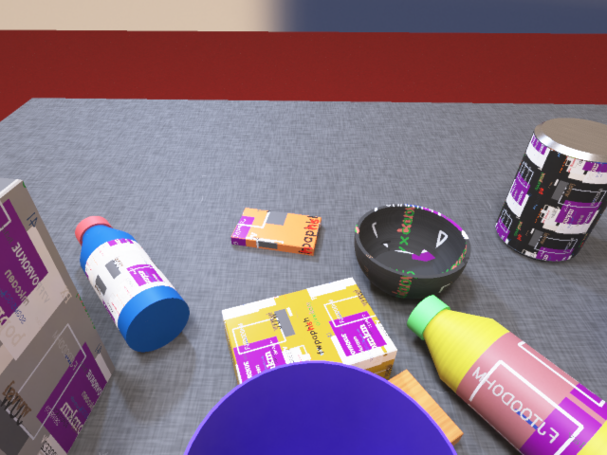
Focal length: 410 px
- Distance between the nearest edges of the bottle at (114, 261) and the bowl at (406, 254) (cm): 13.7 cm
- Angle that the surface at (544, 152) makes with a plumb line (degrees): 1 deg
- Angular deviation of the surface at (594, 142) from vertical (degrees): 90 deg
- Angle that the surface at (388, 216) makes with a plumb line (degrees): 7 deg
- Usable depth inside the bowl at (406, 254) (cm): 4.0 cm
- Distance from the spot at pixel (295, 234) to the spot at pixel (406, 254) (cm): 10.4 cm
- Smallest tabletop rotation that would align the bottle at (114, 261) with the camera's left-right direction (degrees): 49 deg
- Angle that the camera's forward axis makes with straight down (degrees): 51 deg
